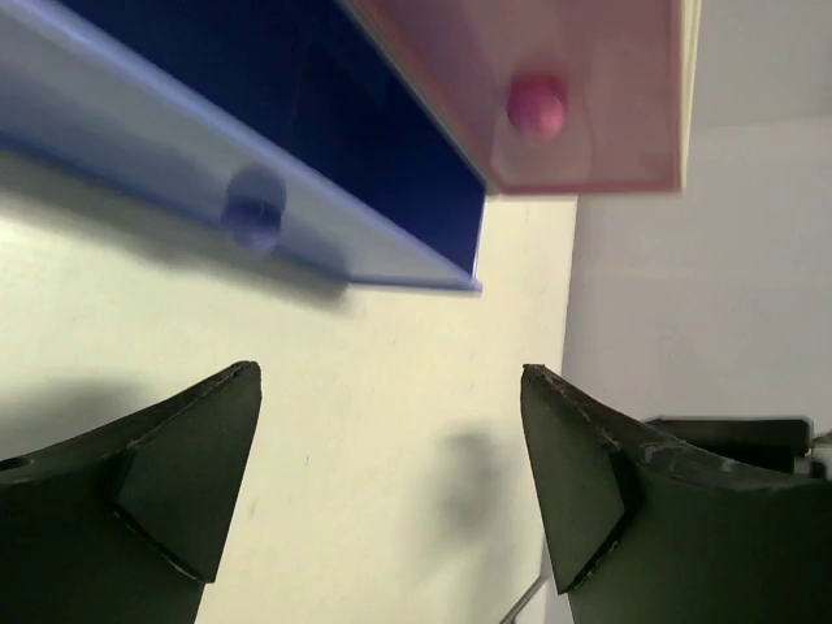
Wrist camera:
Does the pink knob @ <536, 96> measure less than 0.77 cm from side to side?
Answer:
No
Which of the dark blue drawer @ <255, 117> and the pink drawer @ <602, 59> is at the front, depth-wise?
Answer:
The pink drawer
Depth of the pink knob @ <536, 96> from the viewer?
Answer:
15.8 cm
